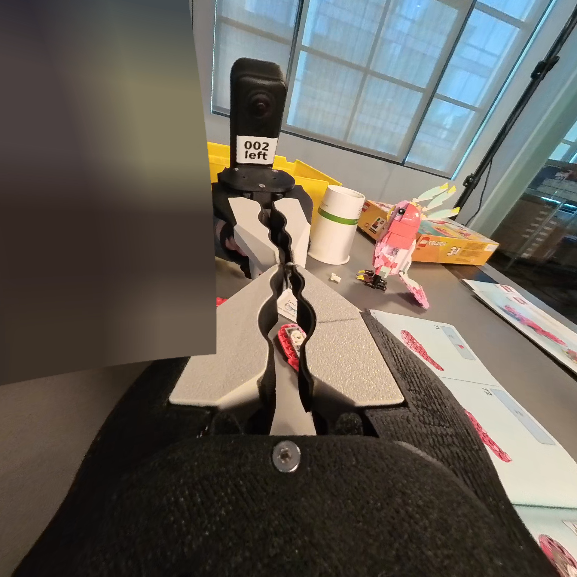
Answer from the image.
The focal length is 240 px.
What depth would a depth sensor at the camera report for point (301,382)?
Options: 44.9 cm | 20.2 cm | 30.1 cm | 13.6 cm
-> 20.2 cm
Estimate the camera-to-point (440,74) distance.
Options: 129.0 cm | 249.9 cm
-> 249.9 cm
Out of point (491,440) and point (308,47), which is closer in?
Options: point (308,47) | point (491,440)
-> point (491,440)
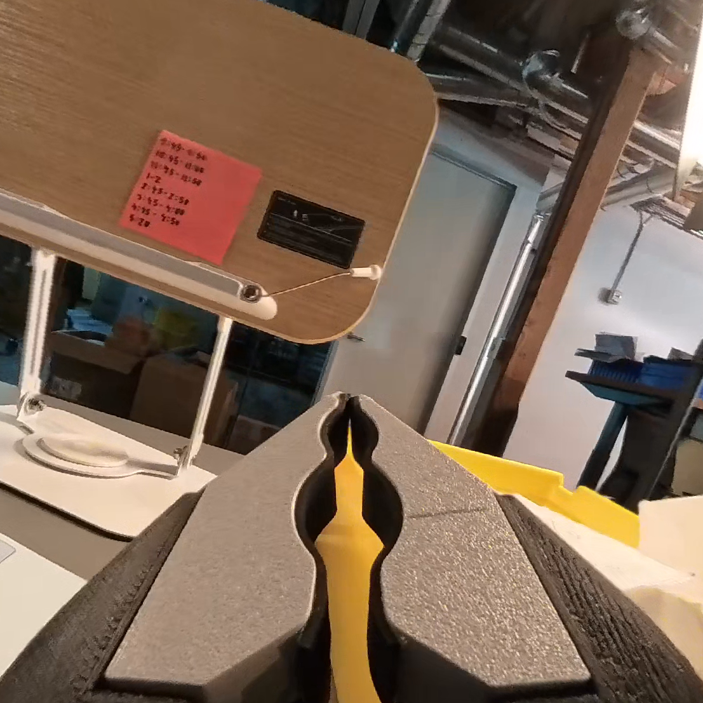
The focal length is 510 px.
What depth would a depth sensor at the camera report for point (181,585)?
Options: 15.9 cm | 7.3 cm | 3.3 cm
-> 7.3 cm
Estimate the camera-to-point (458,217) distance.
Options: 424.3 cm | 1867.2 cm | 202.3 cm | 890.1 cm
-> 424.3 cm
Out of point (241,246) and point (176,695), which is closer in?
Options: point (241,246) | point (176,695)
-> point (176,695)
